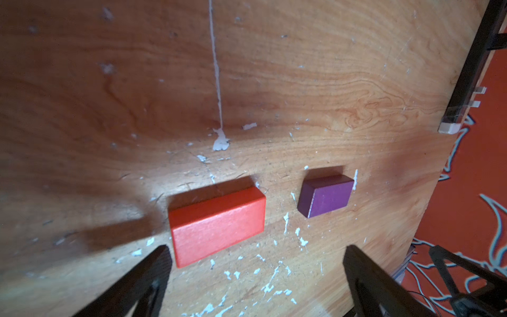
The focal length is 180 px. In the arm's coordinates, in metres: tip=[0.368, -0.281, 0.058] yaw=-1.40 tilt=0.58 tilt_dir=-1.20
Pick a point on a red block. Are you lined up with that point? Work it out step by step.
Red block: pixel (216, 226)
Spot straight below the gripper: (236, 226)
Gap right in the image ≈ -0.012 m
Gap up in the image ≈ 0.005 m
Image right, in the arm's axes = (cos(yaw), sin(yaw)) = (cos(-1.40), sin(-1.40)) = (0.170, -0.985)
Image up, in the arm's axes = (-sin(yaw), cos(yaw)) = (0.985, 0.170)
Move = gap right × image right + gap up × image up = -0.012 × (0.170, -0.985) + 0.005 × (0.985, 0.170) = (0.003, 0.013) m
Goal = tip + move = (0.368, -0.281) + (0.003, 0.013) = (0.371, -0.268) m
Distance to move = √(0.003² + 0.013²) = 0.013 m
Lined up (within 0.02 m)? 0.013 < 0.02, so yes
